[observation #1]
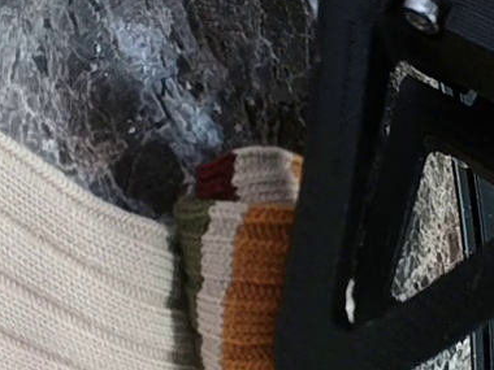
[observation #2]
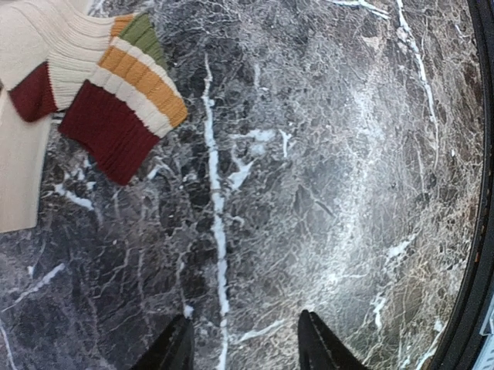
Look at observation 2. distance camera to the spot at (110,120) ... 14.8cm
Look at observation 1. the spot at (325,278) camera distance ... 7.0cm
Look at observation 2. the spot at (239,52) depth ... 16.5cm
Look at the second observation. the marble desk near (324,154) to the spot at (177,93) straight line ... 10.0cm
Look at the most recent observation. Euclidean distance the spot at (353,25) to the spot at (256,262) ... 18.7cm
